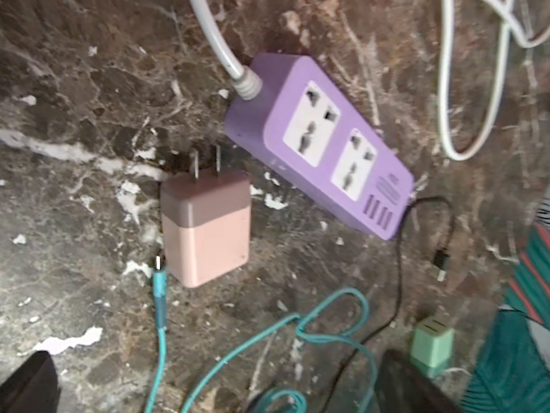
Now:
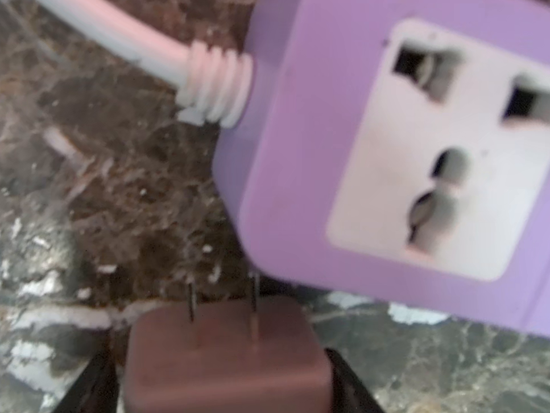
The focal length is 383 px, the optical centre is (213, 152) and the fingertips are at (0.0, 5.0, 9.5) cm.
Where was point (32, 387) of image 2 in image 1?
[123, 208]
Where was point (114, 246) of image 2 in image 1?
[180, 142]
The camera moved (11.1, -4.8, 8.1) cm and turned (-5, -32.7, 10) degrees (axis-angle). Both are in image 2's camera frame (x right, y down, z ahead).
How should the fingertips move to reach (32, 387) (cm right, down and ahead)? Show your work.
Same point in image 1: (123, 208)
Lens distortion: small
With the camera's turn undone = (123, 208) rotated by (5, 32.7, -10) degrees = (356, 170)
Shift in x = 356 - 32 = 324 px
Pixels from centre = 356 - 213 = 143 px
Depth = (focal length · move right - pixels from centre · move ahead) / shift = (383 · 11.1 - 143 · 8.1) / 324 = (4251.3 - 1158.3) / 324 = 3093 / 324 = 9.5 cm
Right of the camera ≈ -4.5 cm
Down from the camera ≈ 5.5 cm
Offset = (right, down, depth) - fingertips = (-4.5, 5.5, 9.5) - (0.0, 5.0, 9.5) = (-4.5, 0.5, 0.0) cm
Would the fingertips close on that exact spot? maybe
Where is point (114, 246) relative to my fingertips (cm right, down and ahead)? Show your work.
Same point in image 1: (180, 142)
Lens distortion: small
With the camera's turn undone = (180, 142) rotated by (5, 32.7, -10) degrees = (409, 90)
Shift in x = 409 - 114 = 295 px
Pixels from centre = 409 - 213 = 196 px
Depth = (focal length · move right - pixels from centre · move ahead) / shift = (383 · 11.1 - 196 · 8.1) / 295 = (4251.3 - 1587.6) / 295 = 2663.7 / 295 = 9.0 cm
Right of the camera = (x - centre x) · depth / focal length = (114 - 213) · 9.0 / 383 = -2.3 cm
Down from the camera = (y - centre y) · depth / focal length = (246 - 152) · 9.0 / 383 = 2.2 cm
Offset = (right, down, depth) - fingertips = (-2.3, 2.2, 9.0) - (0.0, 5.0, 9.5) = (-2.3, -2.8, -0.5) cm
Would the fingertips close on that exact spot? no
